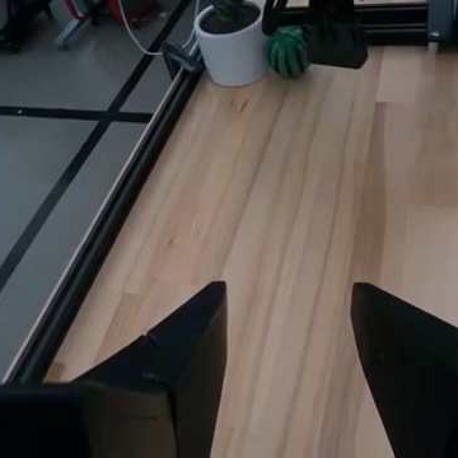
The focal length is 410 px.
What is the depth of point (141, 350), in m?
0.068
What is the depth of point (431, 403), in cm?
6.8
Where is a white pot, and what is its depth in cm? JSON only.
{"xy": [233, 51], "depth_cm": 51.9}
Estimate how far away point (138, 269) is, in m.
0.418
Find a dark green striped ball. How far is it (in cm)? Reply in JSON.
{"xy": [286, 48], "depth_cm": 50.8}
